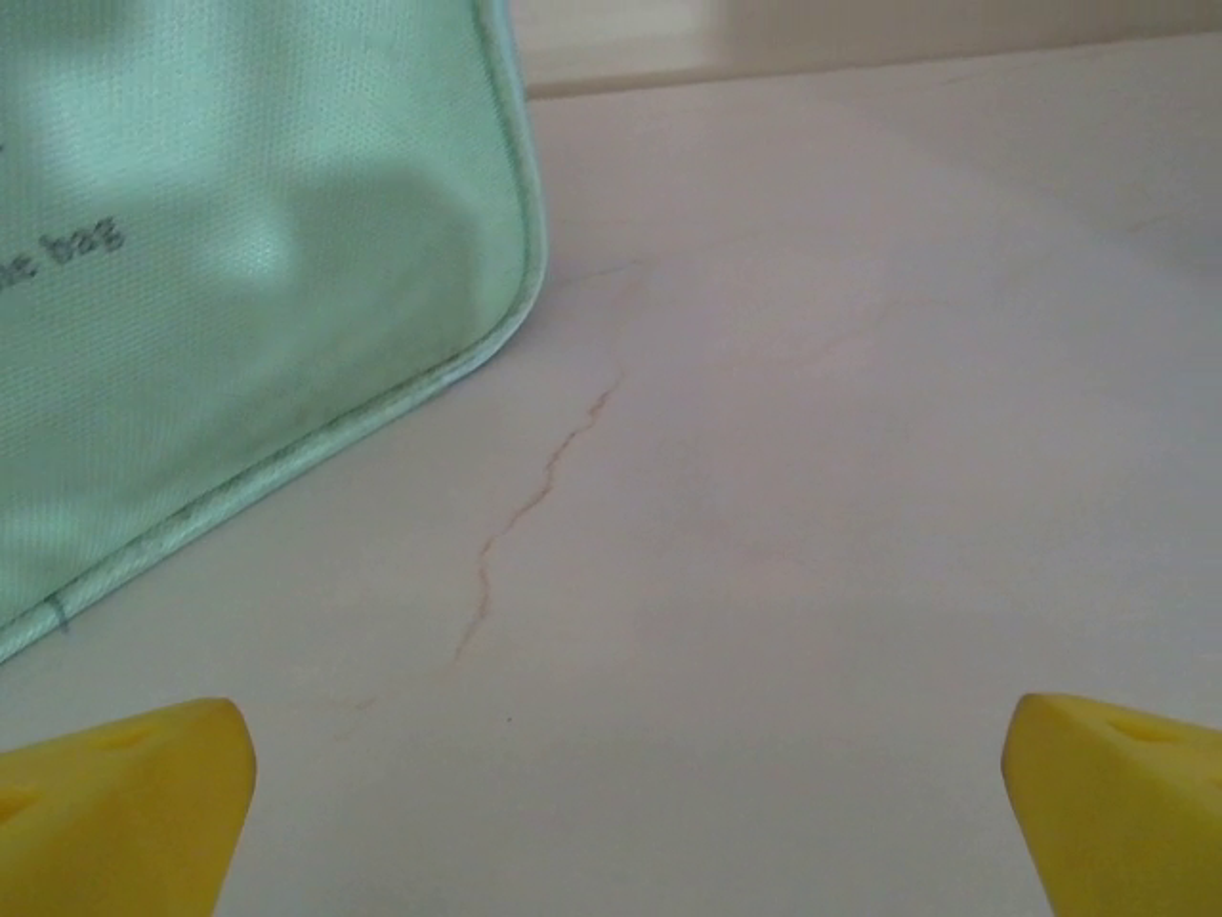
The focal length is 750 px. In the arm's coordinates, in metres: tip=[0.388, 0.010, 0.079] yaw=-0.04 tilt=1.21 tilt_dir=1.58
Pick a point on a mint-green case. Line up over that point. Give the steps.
Mint-green case: at (228, 249)
Going straight down, the gripper lands at: (666, 882)
Gap right in the picture ≈ -0.091 m
Gap up in the picture ≈ 0.114 m
Picture right, in the arm's axes = (cos(yaw), sin(yaw)) = (cos(-0.04), sin(-0.04)) = (0.999, -0.040)
Picture up, in the arm's axes = (-sin(yaw), cos(yaw)) = (0.040, 0.999)
Move = gap right × picture right + gap up × picture up = -0.091 × (0.999, -0.040) + 0.114 × (0.040, 0.999) = (-0.086, 0.118) m
Target = tip + move = (0.388, 0.010) + (-0.086, 0.118) = (0.302, 0.128) m
Length of the move = √((-0.086)² + 0.118²) = 0.146 m
Lined up before moving (within 0.02 m)? 0.146 ≥ 0.02, so no
